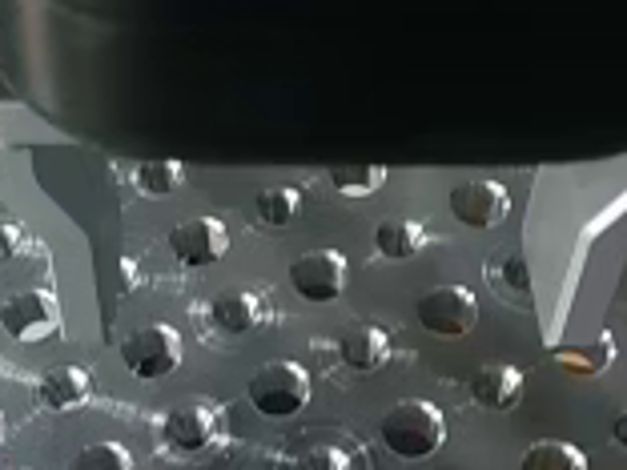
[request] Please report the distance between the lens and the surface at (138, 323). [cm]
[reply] 18.5cm, roughly.
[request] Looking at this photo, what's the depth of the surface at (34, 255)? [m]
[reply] Its depth is about 0.191m.
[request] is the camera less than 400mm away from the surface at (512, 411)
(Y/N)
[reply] Y
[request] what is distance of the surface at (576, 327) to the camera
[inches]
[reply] About 6.5in.
